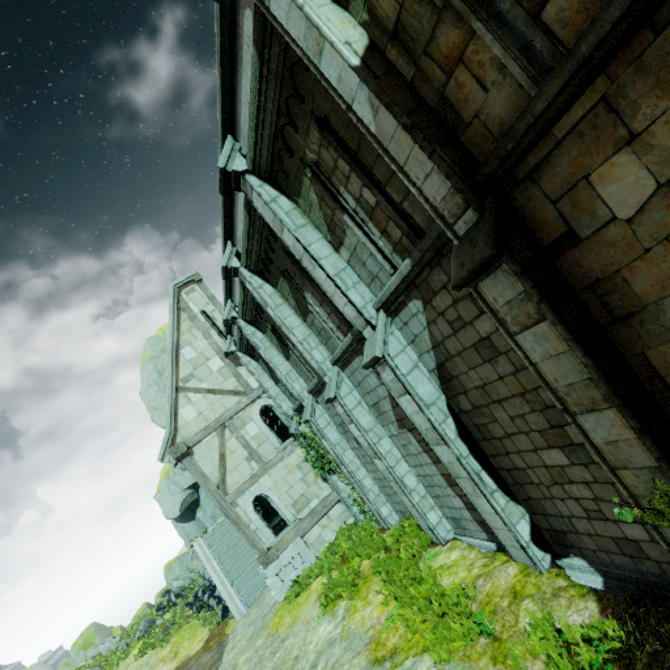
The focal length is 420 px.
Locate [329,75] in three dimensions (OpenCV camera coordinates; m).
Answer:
(-0.05, -3.05, 5.22)

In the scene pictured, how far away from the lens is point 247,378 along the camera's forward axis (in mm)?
18920

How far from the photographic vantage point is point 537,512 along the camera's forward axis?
6.95 m

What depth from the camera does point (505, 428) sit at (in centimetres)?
656

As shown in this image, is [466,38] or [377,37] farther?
[377,37]

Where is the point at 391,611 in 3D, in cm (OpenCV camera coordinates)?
(126, 613, 876)

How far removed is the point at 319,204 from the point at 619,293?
201 inches

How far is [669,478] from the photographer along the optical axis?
3.91m

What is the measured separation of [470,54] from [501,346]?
3423 millimetres

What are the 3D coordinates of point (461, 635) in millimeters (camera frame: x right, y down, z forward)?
(2116, 5048, 6535)

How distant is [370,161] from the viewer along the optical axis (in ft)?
19.8

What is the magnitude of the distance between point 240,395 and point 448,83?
1590 cm

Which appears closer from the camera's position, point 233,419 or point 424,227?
point 424,227

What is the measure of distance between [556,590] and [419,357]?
15.0ft

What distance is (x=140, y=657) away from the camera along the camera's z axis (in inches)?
890

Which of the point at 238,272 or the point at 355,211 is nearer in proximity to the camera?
the point at 355,211

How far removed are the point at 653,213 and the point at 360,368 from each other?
7.25 metres

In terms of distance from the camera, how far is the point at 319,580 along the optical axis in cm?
1440

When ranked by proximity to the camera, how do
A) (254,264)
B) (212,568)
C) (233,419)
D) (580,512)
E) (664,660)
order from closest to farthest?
(664,660) → (580,512) → (254,264) → (233,419) → (212,568)

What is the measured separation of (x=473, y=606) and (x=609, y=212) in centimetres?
702

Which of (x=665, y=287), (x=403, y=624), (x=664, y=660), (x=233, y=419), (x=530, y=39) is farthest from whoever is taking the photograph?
(x=233, y=419)

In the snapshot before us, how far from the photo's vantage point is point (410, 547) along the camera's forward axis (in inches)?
425

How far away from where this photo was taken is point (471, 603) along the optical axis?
281 inches
